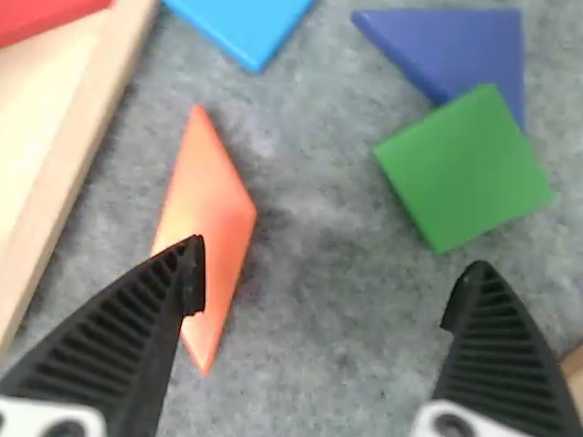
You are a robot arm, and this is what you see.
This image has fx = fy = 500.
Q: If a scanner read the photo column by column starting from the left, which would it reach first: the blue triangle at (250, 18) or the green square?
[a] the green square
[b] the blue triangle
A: [b] the blue triangle
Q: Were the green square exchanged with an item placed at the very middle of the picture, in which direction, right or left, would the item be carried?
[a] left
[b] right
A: [b] right
